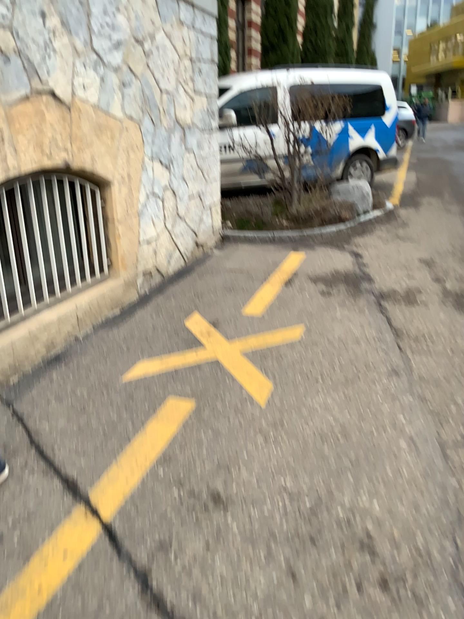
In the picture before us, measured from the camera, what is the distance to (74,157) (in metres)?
3.01

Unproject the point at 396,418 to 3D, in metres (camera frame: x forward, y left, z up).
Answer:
(2.45, -0.79, -0.55)

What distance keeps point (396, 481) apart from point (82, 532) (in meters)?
1.21

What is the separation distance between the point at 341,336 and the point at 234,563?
1.95 m

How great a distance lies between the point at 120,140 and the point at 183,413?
1998 mm

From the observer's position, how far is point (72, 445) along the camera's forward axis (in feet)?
7.45

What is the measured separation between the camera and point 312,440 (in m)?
2.30

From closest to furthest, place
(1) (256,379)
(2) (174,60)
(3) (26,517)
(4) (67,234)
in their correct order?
(3) (26,517), (1) (256,379), (4) (67,234), (2) (174,60)

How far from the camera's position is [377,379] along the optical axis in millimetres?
2809

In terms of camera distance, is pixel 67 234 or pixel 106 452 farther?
pixel 67 234

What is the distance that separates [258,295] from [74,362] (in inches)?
65.1

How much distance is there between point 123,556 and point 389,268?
378cm

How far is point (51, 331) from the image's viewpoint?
298 centimetres

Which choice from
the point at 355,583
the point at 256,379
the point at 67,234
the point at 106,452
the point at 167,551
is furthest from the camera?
the point at 67,234

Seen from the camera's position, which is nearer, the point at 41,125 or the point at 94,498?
the point at 94,498

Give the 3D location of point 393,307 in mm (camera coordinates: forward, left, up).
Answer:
(3852, -1228, -33)

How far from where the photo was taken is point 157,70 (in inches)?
151

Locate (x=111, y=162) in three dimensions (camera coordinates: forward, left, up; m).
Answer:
(3.42, 0.80, 0.94)

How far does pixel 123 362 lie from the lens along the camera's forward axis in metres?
2.99

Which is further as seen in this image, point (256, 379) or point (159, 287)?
point (159, 287)

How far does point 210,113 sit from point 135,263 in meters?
1.97

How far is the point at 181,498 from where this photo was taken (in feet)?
6.39

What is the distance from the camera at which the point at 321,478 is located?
2.05 meters
